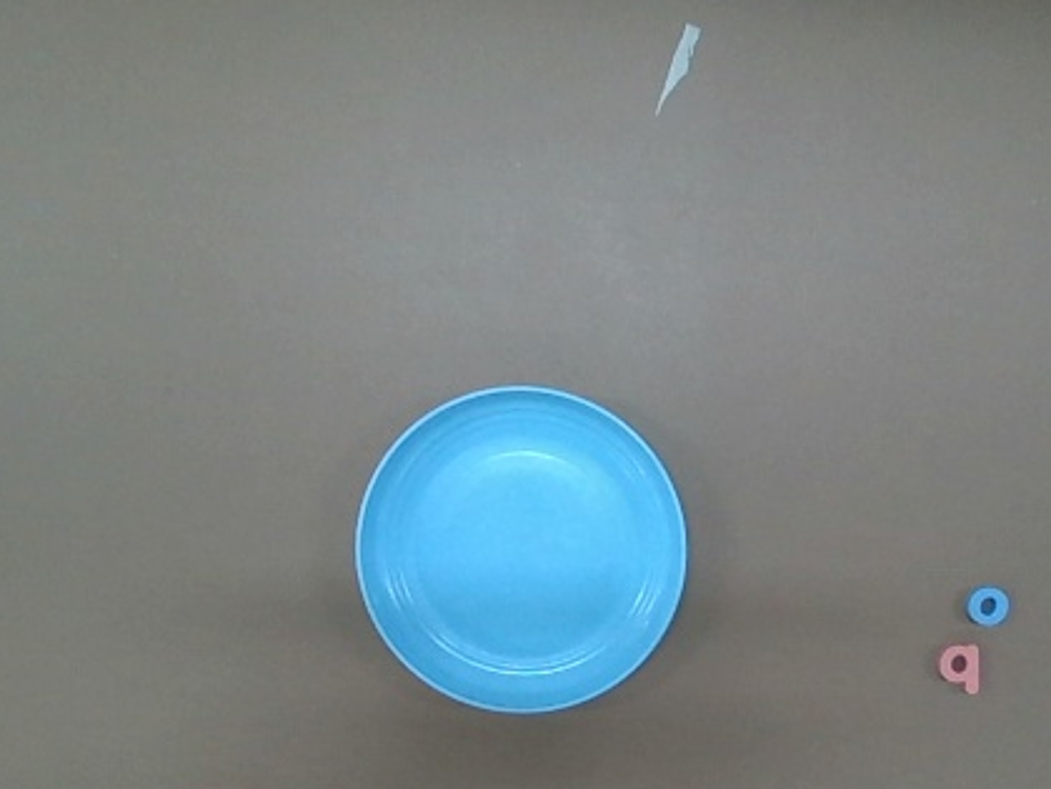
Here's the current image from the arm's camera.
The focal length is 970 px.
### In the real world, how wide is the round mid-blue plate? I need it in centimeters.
19.7 centimetres

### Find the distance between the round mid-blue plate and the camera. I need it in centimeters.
59.9 centimetres

